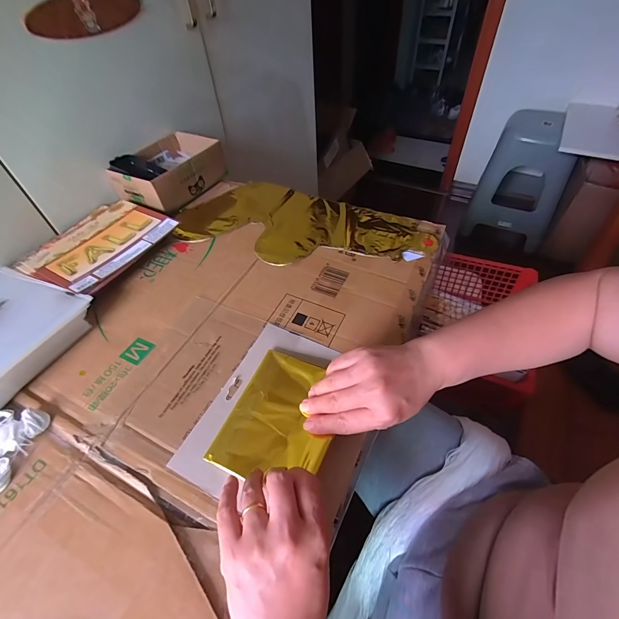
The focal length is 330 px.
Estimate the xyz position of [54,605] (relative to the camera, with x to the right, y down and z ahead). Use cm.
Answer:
(-20.1, 23.4, 25.8)

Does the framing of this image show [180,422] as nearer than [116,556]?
No

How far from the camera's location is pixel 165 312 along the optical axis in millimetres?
453

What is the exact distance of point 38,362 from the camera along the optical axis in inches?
15.86

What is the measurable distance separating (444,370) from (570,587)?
164 mm

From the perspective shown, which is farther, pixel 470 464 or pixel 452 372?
pixel 470 464

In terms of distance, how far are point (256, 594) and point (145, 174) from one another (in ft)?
2.188

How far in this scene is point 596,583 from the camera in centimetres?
18.2

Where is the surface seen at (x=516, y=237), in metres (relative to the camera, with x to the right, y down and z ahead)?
(1.182, -0.412, 1.863)

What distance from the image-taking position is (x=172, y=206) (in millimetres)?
611

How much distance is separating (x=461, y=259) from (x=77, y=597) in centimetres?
95.1

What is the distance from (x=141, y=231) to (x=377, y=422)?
0.488 metres

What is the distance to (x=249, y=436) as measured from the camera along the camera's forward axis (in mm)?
330

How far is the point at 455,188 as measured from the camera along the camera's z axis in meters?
2.194

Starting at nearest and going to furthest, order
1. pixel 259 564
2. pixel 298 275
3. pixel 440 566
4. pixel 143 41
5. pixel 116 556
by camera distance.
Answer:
pixel 259 564
pixel 116 556
pixel 440 566
pixel 298 275
pixel 143 41

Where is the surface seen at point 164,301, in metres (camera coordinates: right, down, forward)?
(-0.209, -0.012, 0.468)

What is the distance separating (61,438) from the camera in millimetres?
347

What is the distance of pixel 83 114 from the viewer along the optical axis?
0.748m

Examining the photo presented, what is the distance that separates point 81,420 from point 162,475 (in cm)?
12.2

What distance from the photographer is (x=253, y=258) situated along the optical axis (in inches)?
20.11

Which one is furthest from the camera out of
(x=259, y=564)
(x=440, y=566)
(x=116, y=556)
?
(x=440, y=566)

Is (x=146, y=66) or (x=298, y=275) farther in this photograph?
(x=146, y=66)

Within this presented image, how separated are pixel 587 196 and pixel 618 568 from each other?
199.4 cm
